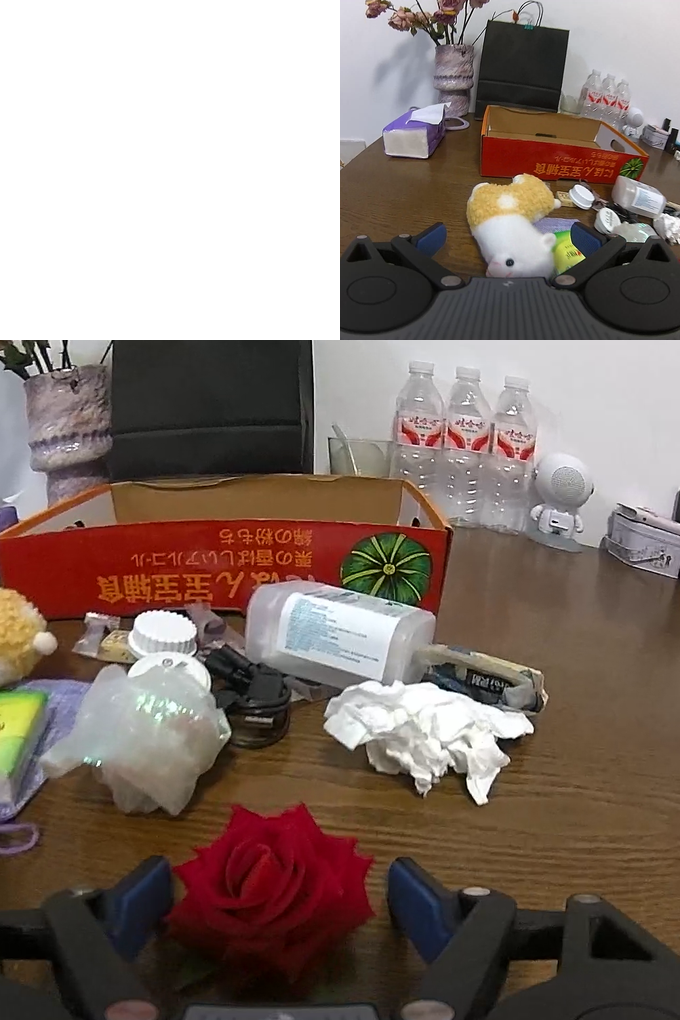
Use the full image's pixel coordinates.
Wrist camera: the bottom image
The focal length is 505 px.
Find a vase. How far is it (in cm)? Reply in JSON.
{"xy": [70, 428], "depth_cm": 53.2}
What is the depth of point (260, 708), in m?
0.221
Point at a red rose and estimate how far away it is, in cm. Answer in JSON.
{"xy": [273, 896], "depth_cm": 12.8}
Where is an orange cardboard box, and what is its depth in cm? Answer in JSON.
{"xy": [226, 571], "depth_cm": 31.4}
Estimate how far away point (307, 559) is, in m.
0.305
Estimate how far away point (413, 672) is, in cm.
23.2
